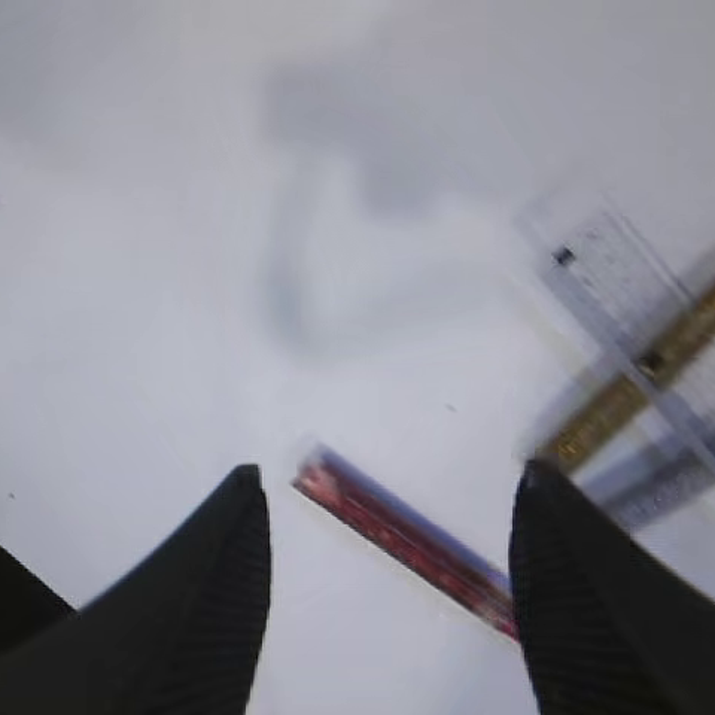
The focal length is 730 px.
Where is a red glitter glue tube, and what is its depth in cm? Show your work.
Position in the image: (364, 505)
Edge pixels: (401, 562), (430, 522)
Size in pixels = √((430 − 401)² + (562 − 522)²) = 49 px
Physical size ≈ 1.9 cm
Depth = focal length × physical size ÷ size in pixels = 730 × 1.9 ÷ 49 = 28.3 cm
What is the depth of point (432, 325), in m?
0.263
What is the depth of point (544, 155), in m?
0.248
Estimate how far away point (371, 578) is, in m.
0.287
